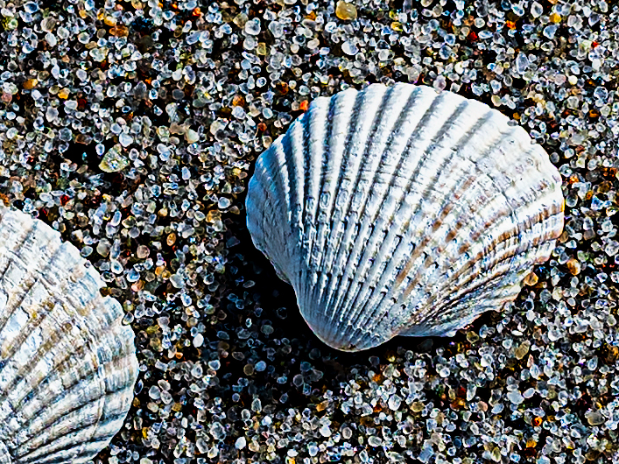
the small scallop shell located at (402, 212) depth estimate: 10.4 cm
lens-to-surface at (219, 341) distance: 10.9 cm
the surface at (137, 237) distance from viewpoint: 10.9 cm
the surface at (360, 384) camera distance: 10.9 cm
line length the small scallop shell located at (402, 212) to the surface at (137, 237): 1.6 cm
